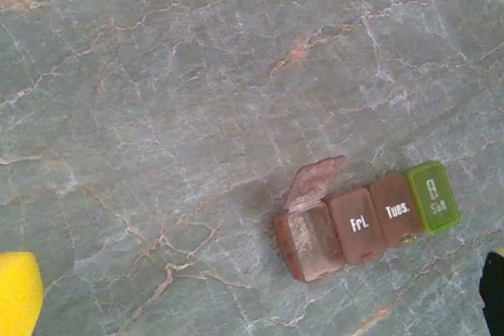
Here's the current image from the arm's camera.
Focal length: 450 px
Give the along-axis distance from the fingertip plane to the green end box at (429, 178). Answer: 0.160 metres
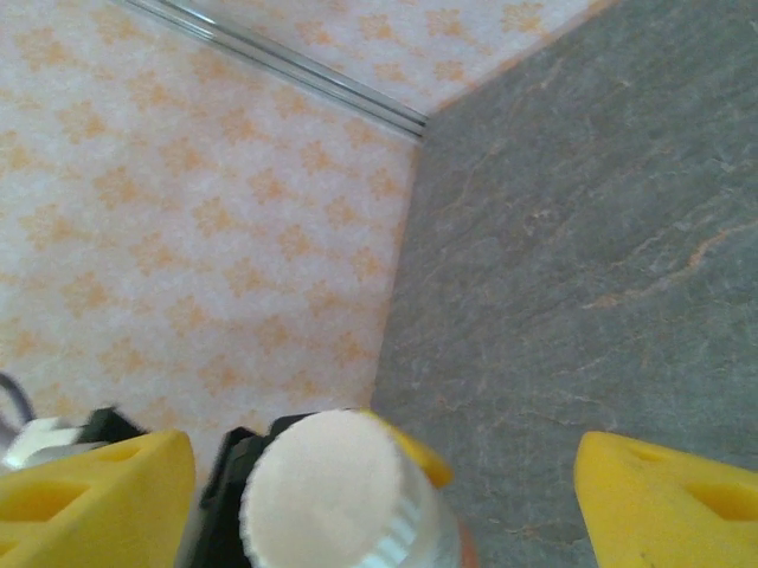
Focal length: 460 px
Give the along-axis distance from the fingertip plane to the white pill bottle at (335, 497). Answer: 0.006 metres
